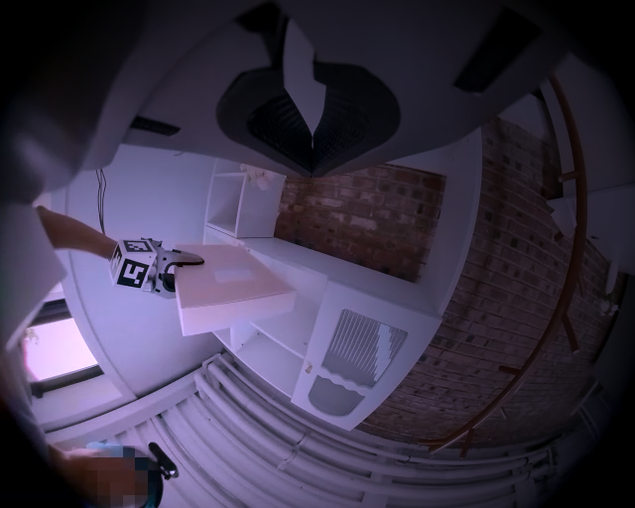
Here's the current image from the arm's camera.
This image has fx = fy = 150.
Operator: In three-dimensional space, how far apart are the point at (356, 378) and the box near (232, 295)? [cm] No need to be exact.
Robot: ~44 centimeters.
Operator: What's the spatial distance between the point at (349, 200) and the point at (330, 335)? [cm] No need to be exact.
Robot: ~55 centimeters.
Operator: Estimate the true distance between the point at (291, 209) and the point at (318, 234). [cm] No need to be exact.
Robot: ~21 centimeters.
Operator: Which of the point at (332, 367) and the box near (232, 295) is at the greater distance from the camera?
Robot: The point at (332, 367).
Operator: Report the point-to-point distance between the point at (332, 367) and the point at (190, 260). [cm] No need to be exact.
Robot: ~50 centimeters.
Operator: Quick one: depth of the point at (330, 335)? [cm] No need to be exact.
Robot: ~39 centimeters.
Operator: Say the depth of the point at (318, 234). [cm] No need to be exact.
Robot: ~73 centimeters.
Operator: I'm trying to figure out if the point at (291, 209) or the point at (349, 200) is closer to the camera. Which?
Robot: The point at (349, 200).
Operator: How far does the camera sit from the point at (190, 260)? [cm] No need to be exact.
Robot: ~28 centimeters.
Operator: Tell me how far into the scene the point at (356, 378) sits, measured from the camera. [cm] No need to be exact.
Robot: ~37 centimeters.
